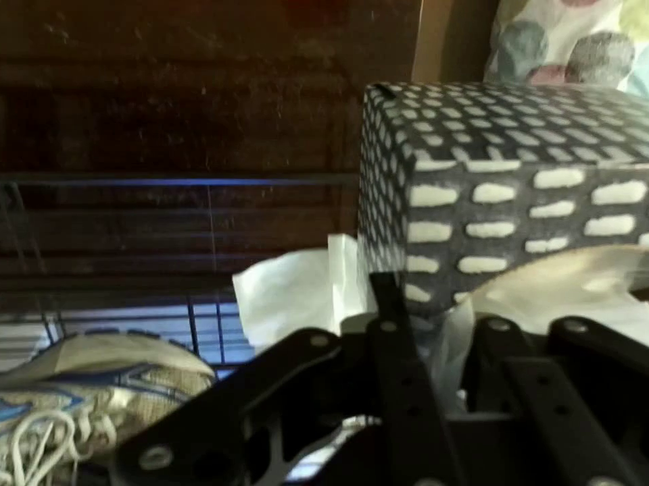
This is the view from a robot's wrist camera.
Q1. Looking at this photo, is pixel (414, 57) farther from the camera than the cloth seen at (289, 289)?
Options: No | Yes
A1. Yes

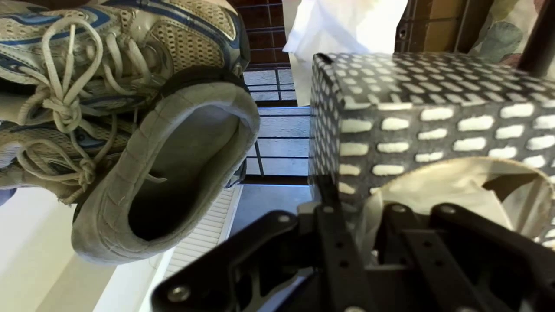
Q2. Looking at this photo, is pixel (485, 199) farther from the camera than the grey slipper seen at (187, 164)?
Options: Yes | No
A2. No

